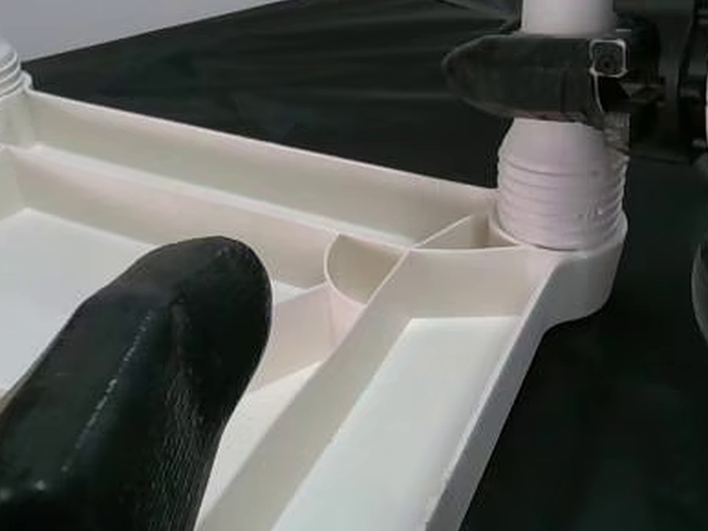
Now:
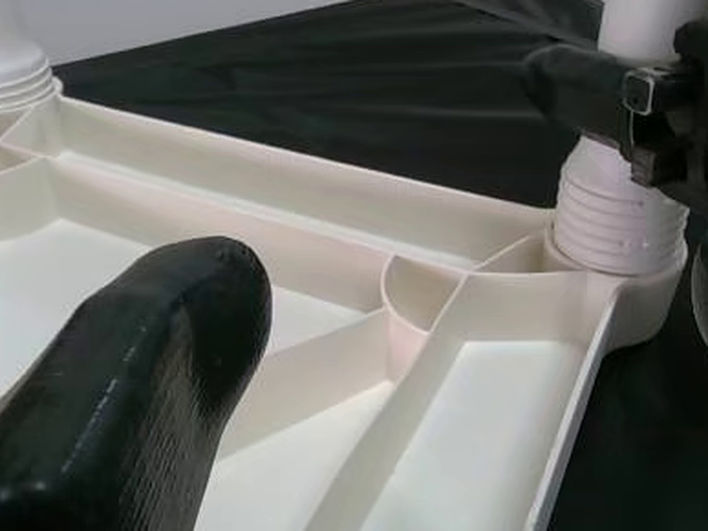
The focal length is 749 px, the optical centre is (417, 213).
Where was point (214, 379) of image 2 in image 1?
on the gripper
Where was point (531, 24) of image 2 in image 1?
[486, 10]
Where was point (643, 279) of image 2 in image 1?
[582, 253]
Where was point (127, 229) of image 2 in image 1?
[92, 218]
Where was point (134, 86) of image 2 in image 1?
[99, 79]
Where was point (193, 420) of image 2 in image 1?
on the gripper
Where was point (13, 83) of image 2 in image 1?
out of view
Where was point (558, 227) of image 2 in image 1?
[500, 206]
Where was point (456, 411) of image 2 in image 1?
[395, 379]
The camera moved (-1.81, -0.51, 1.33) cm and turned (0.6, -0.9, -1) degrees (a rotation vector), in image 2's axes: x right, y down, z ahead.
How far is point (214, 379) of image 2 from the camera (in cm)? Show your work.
In image 1: it moves with the camera, so can't triangulate
Depth ≈ 8.3 cm
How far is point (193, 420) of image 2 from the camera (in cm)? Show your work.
In image 1: it moves with the camera, so can't triangulate
Depth ≈ 7.7 cm
